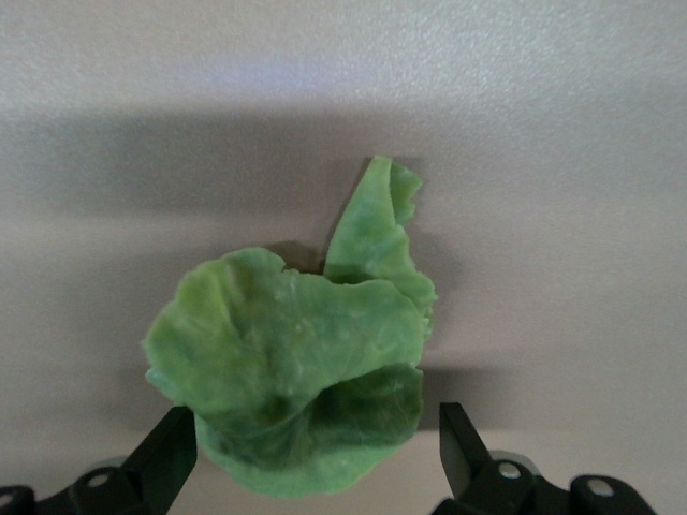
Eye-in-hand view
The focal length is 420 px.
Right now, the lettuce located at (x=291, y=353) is 5.0 cm from the gripper tips.
